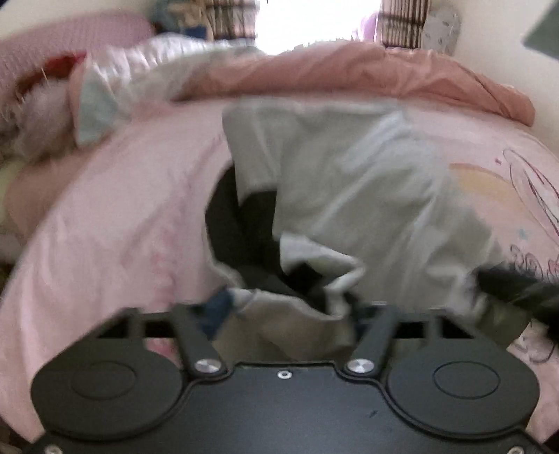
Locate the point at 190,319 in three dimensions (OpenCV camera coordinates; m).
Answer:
(-0.034, 0.031, 0.085)

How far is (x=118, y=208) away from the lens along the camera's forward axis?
327mm

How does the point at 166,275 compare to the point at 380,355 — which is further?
the point at 166,275

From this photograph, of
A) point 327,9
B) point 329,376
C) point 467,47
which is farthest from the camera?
point 327,9

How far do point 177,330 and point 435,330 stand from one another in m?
0.084

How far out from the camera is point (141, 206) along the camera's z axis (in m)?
0.335

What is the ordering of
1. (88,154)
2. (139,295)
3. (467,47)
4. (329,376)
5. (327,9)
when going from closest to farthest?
1. (329,376)
2. (139,295)
3. (88,154)
4. (467,47)
5. (327,9)

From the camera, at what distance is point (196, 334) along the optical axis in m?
0.075

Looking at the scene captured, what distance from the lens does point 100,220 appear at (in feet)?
0.984

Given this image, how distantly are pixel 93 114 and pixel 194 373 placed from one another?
2.428 ft

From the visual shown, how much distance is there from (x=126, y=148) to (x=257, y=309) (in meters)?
0.513

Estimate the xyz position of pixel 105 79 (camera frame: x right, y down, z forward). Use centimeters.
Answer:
(-50.8, -42.8, 51.5)

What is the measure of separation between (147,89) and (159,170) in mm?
389

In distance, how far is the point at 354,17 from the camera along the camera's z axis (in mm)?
2280

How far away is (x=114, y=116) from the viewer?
54.3 cm

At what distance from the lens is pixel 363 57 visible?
2.347ft

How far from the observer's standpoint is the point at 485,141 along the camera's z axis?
49.5cm

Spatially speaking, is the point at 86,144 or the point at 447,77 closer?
the point at 86,144

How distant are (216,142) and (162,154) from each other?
105 mm

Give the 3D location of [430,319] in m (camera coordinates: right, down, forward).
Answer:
(0.051, 0.031, 0.079)

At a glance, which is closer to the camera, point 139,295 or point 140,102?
point 139,295

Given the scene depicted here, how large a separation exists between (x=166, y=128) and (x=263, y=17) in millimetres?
2399

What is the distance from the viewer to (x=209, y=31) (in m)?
1.776
